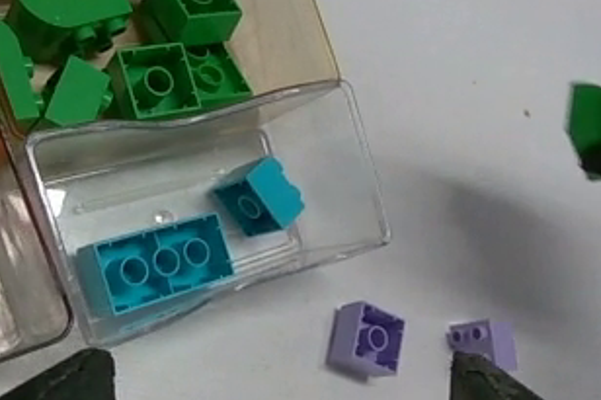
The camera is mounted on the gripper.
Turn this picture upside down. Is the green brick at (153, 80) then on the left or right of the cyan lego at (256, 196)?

Right.

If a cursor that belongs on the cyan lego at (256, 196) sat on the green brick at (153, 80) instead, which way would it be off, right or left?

Left.

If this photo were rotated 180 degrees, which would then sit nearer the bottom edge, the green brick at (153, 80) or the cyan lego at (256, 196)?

The green brick.

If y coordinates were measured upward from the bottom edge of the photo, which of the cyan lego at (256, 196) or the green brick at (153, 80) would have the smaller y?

The cyan lego.

